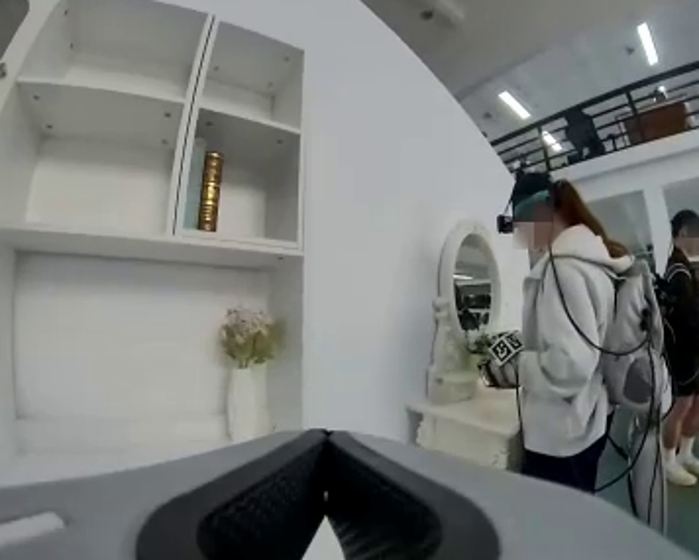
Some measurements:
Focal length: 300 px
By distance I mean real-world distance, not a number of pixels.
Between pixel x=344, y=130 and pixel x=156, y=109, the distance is 74.8 cm.
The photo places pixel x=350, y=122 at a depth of 115.4 cm.
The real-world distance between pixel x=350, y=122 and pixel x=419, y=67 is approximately 84.6 cm.
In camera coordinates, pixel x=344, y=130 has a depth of 113.0 cm.
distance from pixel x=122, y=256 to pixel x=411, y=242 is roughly 107.8 cm
